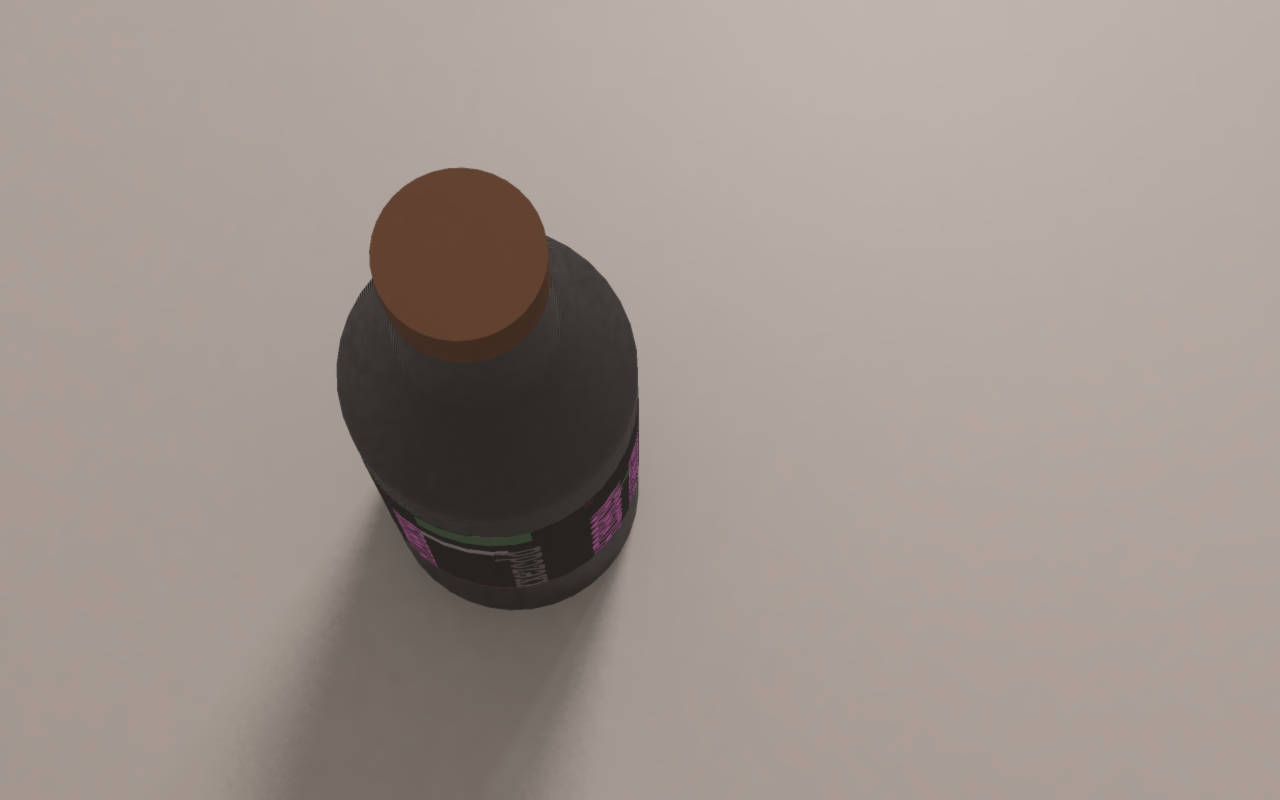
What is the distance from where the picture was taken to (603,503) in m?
0.618

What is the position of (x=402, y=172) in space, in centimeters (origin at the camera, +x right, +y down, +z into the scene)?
(-5.9, -5.7, 73.2)

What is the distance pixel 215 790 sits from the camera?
70.1cm

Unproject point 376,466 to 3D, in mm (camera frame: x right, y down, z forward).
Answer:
(-52, 13, 575)

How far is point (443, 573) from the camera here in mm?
678

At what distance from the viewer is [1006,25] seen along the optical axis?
74.0 centimetres

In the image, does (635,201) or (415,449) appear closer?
(415,449)

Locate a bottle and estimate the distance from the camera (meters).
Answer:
(492, 393), 0.529 meters

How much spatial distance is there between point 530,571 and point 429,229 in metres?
0.173

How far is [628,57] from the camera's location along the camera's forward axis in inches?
29.05

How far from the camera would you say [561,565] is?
655 millimetres

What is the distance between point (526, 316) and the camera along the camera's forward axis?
1.612 feet

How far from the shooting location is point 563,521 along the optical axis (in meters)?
0.600

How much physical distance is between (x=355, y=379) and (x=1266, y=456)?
25.8cm

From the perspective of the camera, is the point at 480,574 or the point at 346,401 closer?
the point at 346,401

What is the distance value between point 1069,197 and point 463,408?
243mm

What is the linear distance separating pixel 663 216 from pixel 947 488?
9.8 centimetres

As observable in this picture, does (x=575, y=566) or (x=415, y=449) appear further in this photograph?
(x=575, y=566)
